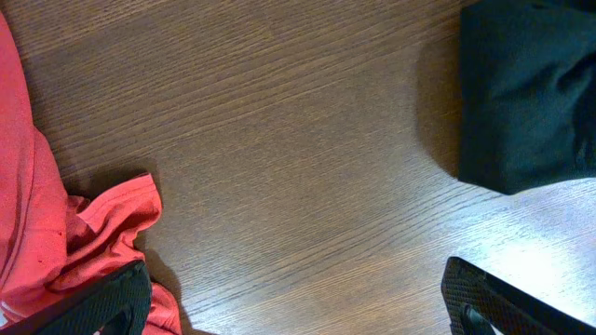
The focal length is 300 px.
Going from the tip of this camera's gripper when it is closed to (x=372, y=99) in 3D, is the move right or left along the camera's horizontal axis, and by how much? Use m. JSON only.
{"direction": "right", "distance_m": 0.064}

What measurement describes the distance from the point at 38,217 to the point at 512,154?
1.252 ft

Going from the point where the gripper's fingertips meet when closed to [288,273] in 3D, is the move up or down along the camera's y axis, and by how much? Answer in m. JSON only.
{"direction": "down", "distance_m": 0.070}

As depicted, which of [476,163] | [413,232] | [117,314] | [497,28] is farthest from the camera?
[413,232]

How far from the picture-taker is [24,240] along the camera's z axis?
0.770 ft

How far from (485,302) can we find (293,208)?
0.21 m

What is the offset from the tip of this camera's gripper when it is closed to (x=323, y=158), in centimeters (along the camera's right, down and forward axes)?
(2.3, -4.2, 17.6)

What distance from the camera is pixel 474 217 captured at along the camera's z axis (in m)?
0.30

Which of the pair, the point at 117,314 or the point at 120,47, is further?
the point at 120,47

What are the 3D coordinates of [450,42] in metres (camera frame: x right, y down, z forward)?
(0.128, -0.106, 0.253)

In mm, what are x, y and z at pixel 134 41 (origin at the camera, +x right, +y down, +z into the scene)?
(-131, -101, 238)

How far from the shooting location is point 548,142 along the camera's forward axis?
0.788 feet

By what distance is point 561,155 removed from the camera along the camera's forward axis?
239 millimetres

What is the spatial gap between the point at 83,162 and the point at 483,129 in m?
0.34

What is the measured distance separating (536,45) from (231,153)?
0.26 metres

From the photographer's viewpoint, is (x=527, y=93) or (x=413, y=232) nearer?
(x=527, y=93)

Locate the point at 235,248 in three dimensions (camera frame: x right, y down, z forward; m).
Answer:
(-0.061, 0.077, 0.288)

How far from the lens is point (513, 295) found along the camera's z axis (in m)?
0.07

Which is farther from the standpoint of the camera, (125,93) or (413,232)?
(413,232)

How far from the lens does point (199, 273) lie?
0.958 feet

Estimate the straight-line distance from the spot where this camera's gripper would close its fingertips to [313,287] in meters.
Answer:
0.23

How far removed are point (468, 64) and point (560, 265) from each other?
244 mm

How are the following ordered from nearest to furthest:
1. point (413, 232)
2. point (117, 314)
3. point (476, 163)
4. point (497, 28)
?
point (117, 314)
point (497, 28)
point (476, 163)
point (413, 232)

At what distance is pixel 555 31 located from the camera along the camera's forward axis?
229mm

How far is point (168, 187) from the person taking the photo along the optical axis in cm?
26.9

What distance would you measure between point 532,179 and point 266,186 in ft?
0.72

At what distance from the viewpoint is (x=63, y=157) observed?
0.26 meters
